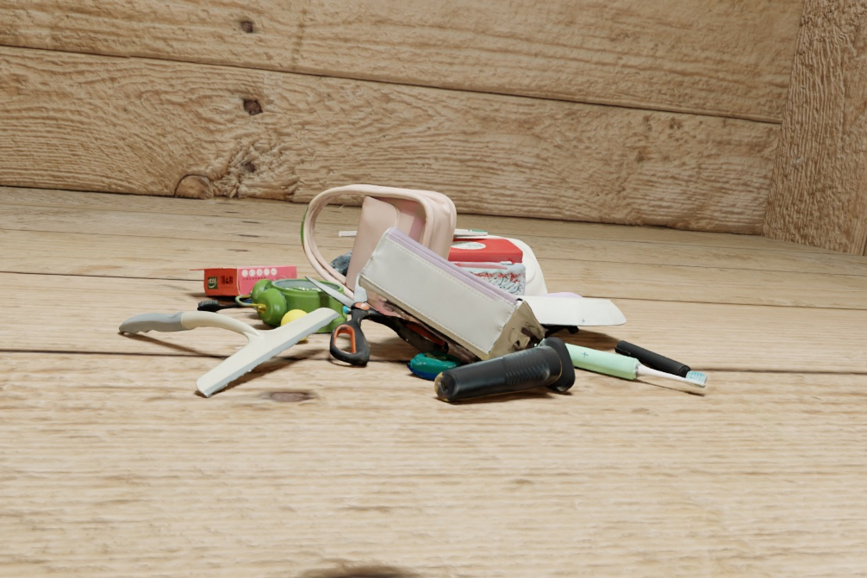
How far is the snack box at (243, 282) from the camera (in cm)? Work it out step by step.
Edges: (190, 270), (295, 266)
Physical span parallel to the image plane ≈ 16.0 cm
Apparent span = √((295 − 190)² + (270 − 266)²) = 105 px
Focal length ≈ 790 px
Distance = focal length × physical span / apparent span = 790 × 16.0 / 105 = 120.4 cm
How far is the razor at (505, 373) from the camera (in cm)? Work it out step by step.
Edges: (435, 380), (574, 367)
Physical span parallel to the image plane ≈ 15.0 cm
Apparent span = √((574 − 435)² + (380 − 367)²) = 140 px
Distance = focal length × physical span / apparent span = 790 × 15.0 / 140 = 84.6 cm
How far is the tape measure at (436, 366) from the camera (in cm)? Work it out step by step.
Edges: (407, 366), (460, 364)
Physical span parallel to the image plane ≈ 6.0 cm
Apparent span = √((460 − 407)² + (366 − 364)²) = 53 px
Distance = focal length × physical span / apparent span = 790 × 6.0 / 53 = 89.4 cm
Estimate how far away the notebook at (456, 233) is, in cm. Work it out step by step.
Edges: (337, 233), (488, 233)
Physical span parallel to the image plane ≈ 25.6 cm
Apparent span = 488 − 337 = 151 px
Distance = focal length × physical span / apparent span = 790 × 25.6 / 151 = 133.9 cm
